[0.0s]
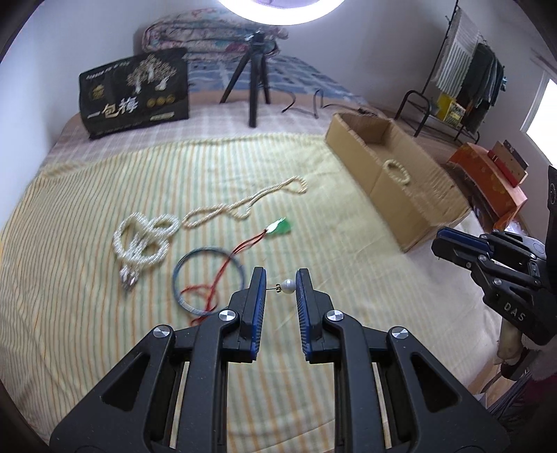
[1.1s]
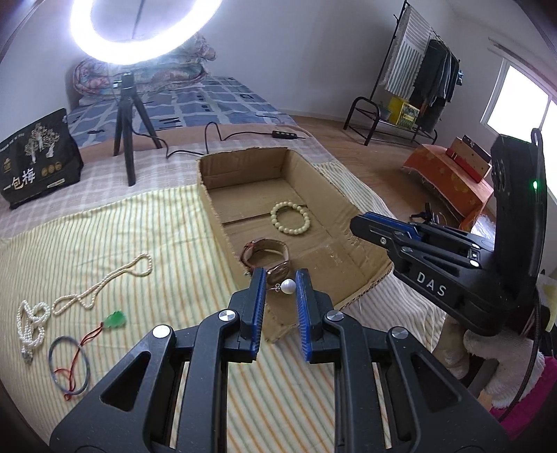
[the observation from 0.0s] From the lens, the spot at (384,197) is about 263mm away.
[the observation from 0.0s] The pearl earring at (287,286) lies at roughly 118mm from the camera.
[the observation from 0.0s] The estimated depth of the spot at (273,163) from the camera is 307mm.
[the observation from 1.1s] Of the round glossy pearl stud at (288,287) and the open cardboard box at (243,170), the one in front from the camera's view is the round glossy pearl stud.
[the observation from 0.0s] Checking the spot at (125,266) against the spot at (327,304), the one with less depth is the spot at (327,304).
